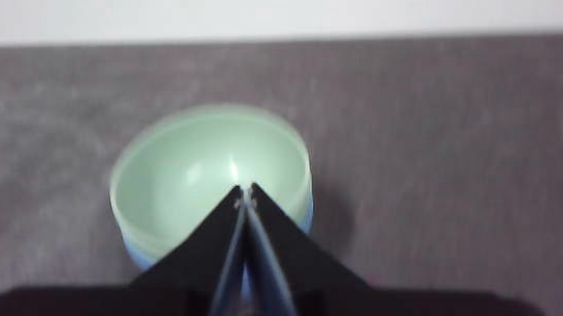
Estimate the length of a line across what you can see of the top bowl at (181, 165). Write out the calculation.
Physical size ≈ 13.1 cm
Edges: (111, 198), (308, 153)
Size in pixels = √((308 - 111)² + (198 - 153)²) = 202 px
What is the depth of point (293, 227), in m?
0.10
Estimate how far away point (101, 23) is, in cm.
84.7
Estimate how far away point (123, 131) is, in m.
0.57
